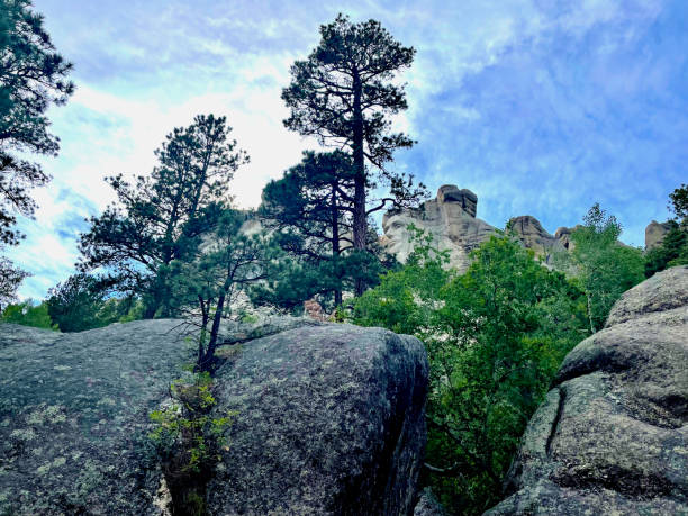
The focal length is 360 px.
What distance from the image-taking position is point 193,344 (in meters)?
8.08

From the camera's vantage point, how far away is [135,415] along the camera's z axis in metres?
5.62

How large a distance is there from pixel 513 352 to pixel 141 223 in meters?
20.3

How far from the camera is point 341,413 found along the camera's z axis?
17.5 feet

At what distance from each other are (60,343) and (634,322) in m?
13.6

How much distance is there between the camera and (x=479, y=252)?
9.95 meters

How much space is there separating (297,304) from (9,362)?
38.4 feet

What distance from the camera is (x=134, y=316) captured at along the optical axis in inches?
1310

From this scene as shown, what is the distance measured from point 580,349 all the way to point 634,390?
75.1 inches

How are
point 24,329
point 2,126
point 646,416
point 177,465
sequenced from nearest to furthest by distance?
point 177,465 → point 646,416 → point 24,329 → point 2,126

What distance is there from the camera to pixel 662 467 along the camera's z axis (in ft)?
18.0

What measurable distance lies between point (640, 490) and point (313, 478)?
497 cm

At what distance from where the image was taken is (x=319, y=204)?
19719mm

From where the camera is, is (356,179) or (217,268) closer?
(217,268)

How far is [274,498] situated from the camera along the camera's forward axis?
4.66 m

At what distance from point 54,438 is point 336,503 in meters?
3.94

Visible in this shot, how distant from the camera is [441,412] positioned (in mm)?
9445

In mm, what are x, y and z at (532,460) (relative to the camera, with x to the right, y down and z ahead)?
(3507, 3769, 6637)

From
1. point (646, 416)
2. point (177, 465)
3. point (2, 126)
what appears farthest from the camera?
point (2, 126)

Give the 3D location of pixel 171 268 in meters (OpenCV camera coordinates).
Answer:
(-4.59, 0.27, 9.48)

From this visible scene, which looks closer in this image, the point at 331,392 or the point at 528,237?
the point at 331,392

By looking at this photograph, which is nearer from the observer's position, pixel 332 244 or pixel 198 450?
pixel 198 450

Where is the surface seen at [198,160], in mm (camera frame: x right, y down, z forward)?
(-10094, -6781, 24703)
